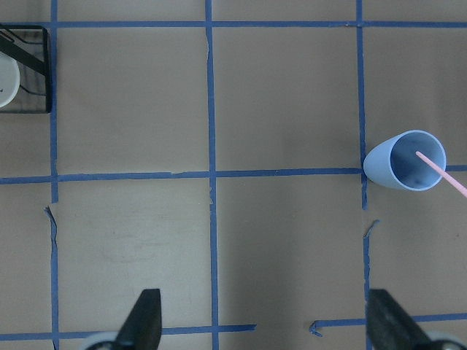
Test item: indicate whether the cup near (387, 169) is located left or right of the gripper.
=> right
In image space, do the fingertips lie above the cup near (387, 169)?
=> no
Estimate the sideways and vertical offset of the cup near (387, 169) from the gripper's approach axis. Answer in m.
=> right 0.185m; up 0.036m
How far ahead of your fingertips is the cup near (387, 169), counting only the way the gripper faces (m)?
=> around 0.284m
